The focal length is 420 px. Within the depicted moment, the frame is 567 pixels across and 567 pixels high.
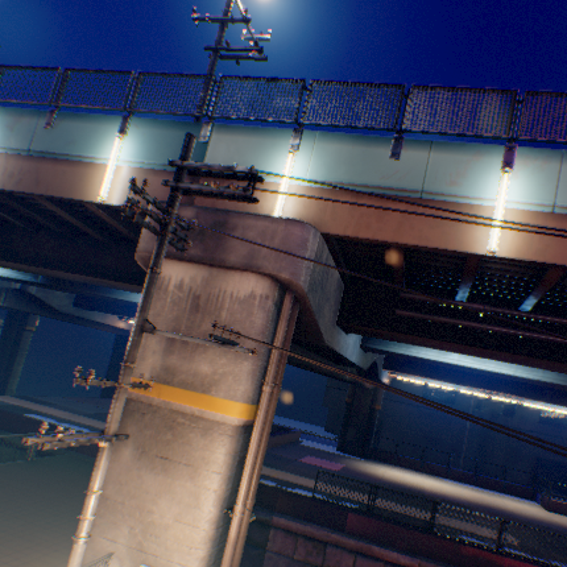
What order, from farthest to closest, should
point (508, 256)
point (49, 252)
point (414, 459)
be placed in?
point (414, 459)
point (49, 252)
point (508, 256)

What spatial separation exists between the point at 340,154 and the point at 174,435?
24.7 ft

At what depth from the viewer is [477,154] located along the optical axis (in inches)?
373

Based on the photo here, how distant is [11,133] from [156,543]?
40.5 ft

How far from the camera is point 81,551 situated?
7.23 metres

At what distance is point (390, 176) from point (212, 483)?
25.9ft

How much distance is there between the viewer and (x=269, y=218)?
9.76m

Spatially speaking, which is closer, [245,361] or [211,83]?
[245,361]

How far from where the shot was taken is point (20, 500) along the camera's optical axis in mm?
13797

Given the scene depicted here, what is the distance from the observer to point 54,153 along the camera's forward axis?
13427mm

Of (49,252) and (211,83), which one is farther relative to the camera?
(49,252)

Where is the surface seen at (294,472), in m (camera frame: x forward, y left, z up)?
(24.85, -0.73, -11.72)

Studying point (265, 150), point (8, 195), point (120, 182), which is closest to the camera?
point (265, 150)

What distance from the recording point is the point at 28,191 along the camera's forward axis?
13.4m

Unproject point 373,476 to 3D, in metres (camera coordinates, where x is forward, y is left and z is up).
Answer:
(28.27, -6.51, -13.91)

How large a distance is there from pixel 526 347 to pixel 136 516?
10.7m

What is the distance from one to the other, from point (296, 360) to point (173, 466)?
20.6 feet

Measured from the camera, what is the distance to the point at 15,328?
5166 centimetres

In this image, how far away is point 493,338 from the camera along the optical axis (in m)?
11.4

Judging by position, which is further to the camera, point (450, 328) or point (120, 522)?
point (450, 328)

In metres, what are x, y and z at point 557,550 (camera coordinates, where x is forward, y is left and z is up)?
(18.39, -13.85, -13.50)

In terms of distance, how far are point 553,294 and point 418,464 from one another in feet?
95.9

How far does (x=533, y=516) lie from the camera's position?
2514cm
